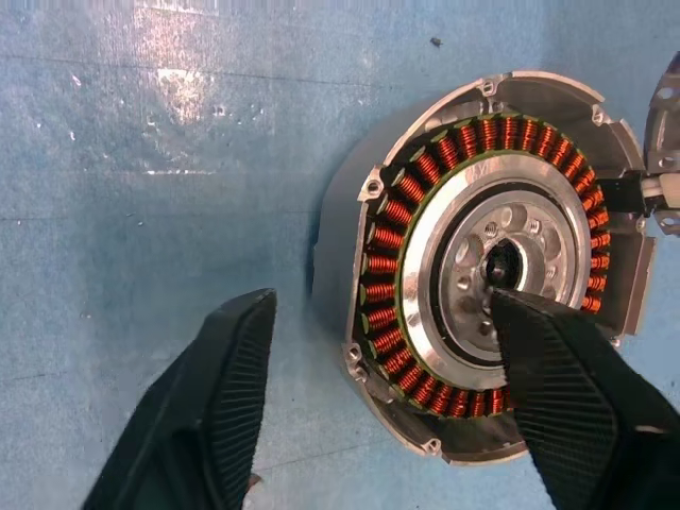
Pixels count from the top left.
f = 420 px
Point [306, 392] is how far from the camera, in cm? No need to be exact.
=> 13
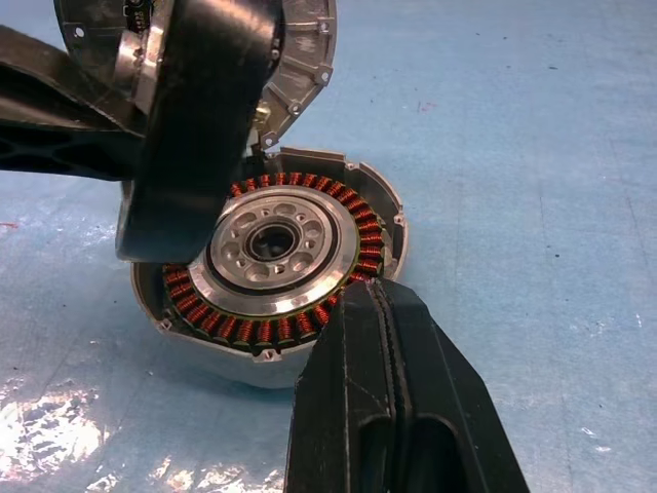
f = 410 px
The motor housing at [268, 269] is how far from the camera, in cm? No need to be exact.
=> 14
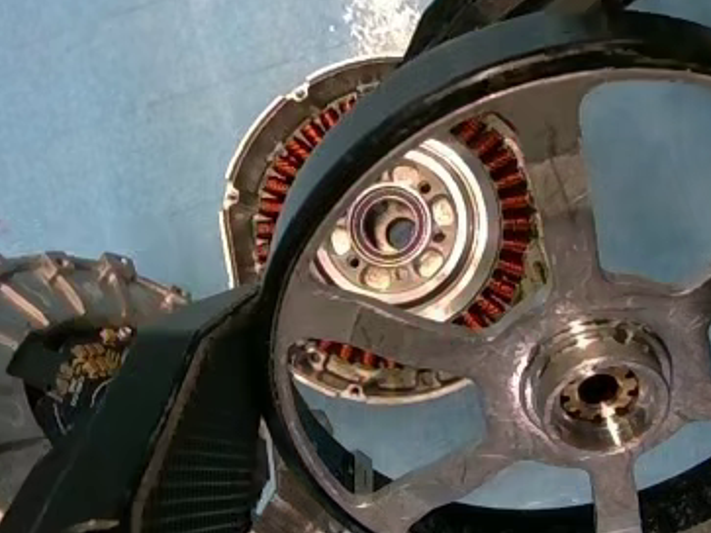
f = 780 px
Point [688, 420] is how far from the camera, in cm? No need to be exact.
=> 10
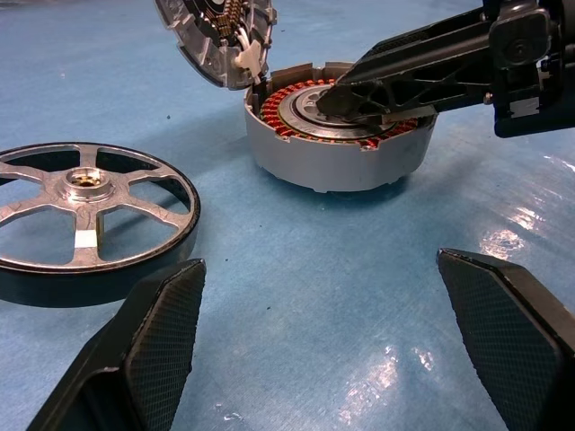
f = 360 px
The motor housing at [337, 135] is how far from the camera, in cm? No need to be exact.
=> 16
